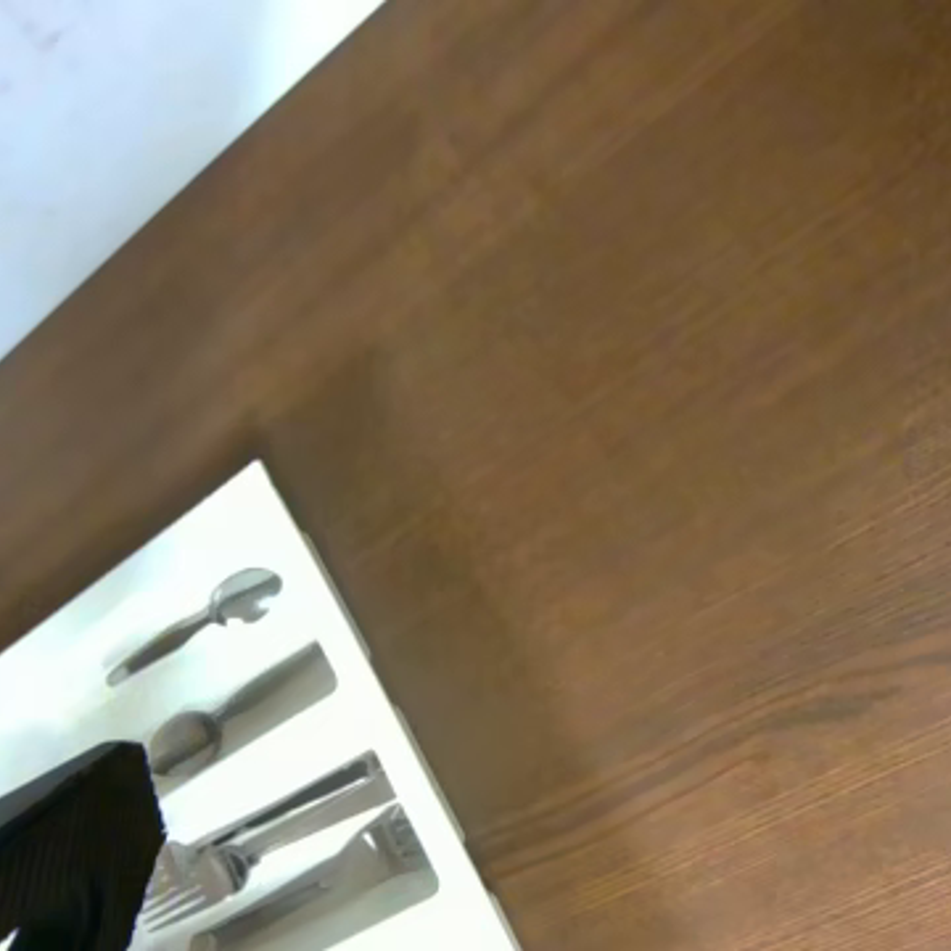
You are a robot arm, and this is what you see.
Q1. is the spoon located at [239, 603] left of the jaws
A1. Yes.

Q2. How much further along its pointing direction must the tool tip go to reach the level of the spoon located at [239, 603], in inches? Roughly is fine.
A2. 13 in along the approach axis.

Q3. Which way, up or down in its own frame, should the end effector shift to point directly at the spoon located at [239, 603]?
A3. Go down.

